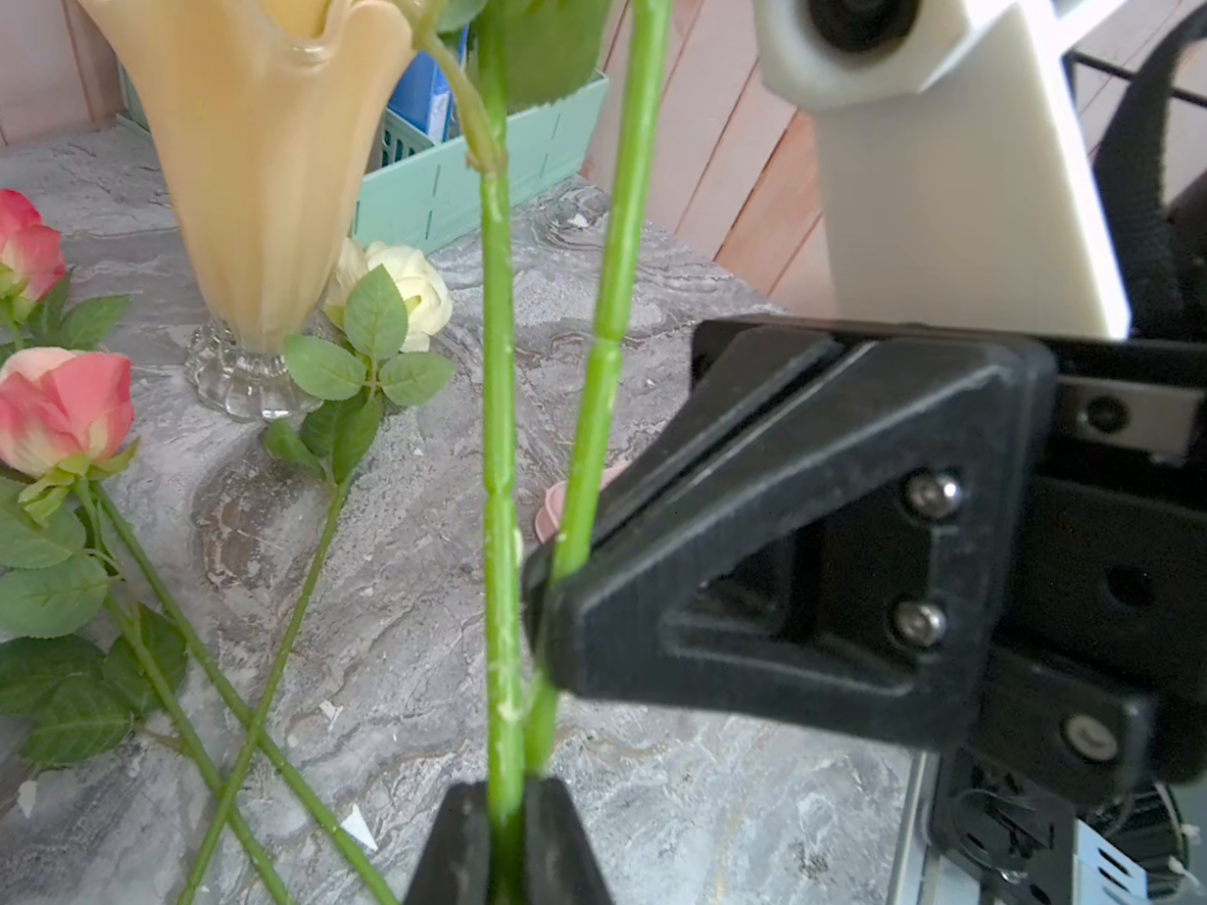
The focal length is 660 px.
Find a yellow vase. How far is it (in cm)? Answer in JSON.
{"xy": [277, 160], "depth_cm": 26.3}
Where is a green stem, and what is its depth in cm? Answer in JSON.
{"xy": [126, 625], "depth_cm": 29.7}
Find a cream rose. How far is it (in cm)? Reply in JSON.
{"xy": [414, 274], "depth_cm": 43.3}
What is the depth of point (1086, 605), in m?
0.102
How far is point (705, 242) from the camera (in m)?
0.652
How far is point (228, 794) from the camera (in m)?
0.269
